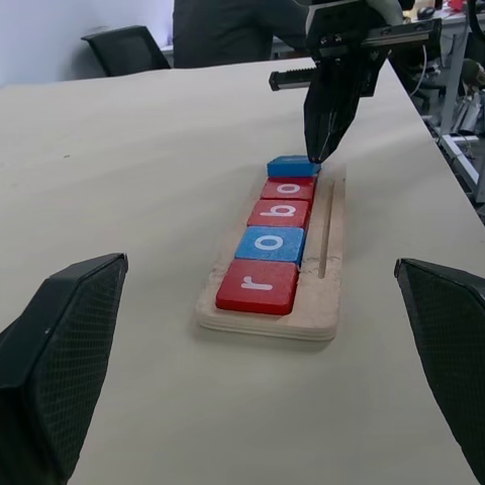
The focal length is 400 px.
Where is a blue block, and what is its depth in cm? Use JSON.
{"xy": [264, 243], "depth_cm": 19.5}
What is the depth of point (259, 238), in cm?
19.8
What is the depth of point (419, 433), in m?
0.10
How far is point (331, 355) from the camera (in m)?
0.15
